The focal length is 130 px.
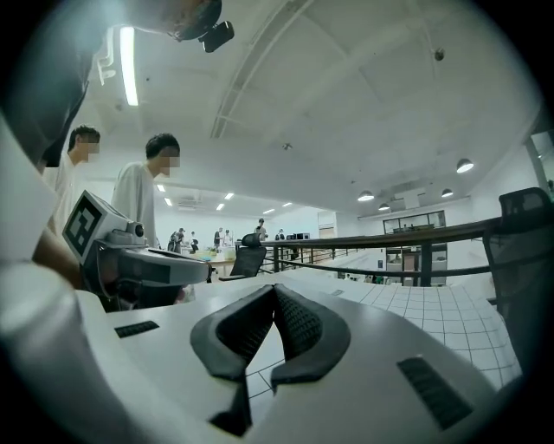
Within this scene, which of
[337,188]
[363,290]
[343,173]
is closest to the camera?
[363,290]

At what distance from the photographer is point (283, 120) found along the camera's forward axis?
8.156 feet

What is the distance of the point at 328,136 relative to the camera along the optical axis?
111.65 inches

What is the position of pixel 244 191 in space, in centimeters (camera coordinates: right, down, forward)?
(-78.4, -69.2, 311.7)

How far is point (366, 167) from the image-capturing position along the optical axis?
368.6 cm

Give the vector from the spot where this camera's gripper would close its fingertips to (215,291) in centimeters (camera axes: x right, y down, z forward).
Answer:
(-32.8, 34.2, 51.5)

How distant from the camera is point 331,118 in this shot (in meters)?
2.329

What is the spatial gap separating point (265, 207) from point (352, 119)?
195.13 inches

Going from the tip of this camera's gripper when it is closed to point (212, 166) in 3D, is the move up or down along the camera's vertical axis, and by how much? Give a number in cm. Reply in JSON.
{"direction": "up", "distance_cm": 124.9}

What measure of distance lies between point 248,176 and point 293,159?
5.058 feet

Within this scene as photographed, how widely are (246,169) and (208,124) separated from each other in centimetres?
135.5

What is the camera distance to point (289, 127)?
2689mm

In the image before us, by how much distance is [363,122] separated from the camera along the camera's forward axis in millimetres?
2247

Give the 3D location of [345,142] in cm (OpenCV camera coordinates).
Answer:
(183.8, -203.4, 293.4)

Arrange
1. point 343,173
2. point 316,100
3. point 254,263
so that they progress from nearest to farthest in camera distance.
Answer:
point 254,263
point 316,100
point 343,173

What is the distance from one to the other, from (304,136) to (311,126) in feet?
1.141

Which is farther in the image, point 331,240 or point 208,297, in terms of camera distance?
point 331,240

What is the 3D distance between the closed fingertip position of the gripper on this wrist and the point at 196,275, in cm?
8.6

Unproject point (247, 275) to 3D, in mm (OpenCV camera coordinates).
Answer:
(-319, 609, 1340)

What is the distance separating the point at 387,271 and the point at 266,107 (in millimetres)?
3109

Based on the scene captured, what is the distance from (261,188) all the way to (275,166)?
78.4 centimetres

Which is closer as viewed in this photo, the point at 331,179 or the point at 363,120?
the point at 363,120

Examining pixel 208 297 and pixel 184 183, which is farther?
pixel 184 183

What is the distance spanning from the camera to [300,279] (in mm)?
847

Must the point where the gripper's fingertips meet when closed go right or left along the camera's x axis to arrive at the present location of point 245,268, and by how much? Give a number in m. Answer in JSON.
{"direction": "left", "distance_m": 0.349}

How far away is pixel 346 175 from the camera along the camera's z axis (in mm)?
4269

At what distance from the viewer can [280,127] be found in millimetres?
2680
